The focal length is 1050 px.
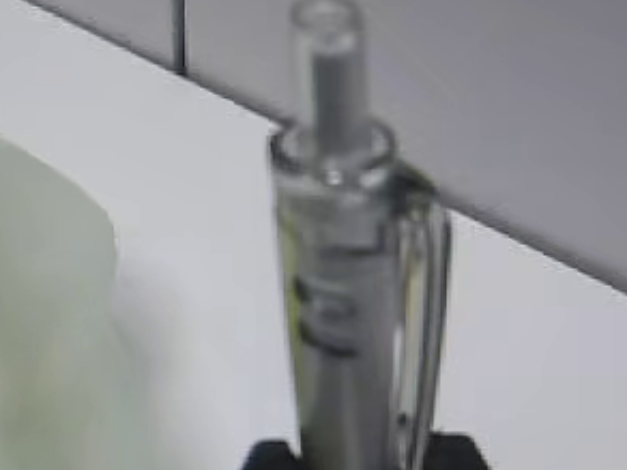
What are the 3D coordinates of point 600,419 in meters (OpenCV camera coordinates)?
(0.082, 0.053, 0.296)

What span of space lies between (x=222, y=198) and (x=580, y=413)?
131 mm

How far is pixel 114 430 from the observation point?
249 millimetres

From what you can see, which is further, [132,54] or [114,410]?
[132,54]

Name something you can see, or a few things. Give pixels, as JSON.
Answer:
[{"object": "clear-and-silver pen", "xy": [353, 361]}]

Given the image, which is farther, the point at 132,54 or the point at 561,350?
the point at 132,54

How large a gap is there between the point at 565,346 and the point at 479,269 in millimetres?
37

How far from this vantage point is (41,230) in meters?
0.280

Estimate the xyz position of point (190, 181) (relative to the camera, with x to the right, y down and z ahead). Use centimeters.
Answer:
(-4.0, -1.7, 34.5)

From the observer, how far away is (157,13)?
14.41 inches

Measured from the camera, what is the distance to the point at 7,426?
0.918 ft

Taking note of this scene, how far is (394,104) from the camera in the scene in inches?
13.19

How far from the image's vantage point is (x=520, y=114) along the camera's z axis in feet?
1.018

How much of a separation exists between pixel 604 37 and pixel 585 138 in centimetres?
3.6

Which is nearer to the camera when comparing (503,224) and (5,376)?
(5,376)

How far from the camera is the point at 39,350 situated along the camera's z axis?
270 mm

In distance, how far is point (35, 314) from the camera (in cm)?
27.5

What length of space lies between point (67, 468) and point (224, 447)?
0.044 metres
